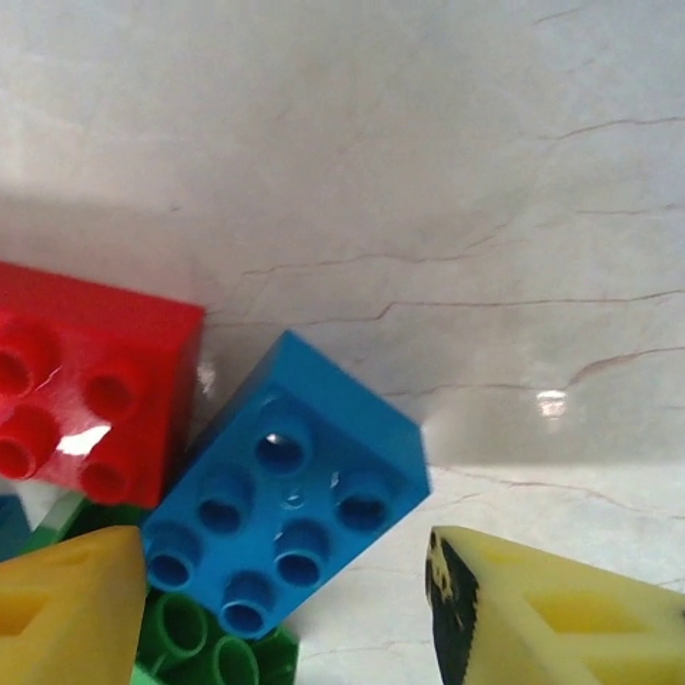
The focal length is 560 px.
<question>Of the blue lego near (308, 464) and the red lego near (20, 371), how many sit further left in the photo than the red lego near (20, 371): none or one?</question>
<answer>none</answer>
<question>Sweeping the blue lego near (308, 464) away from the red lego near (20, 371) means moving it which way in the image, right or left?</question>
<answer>right</answer>
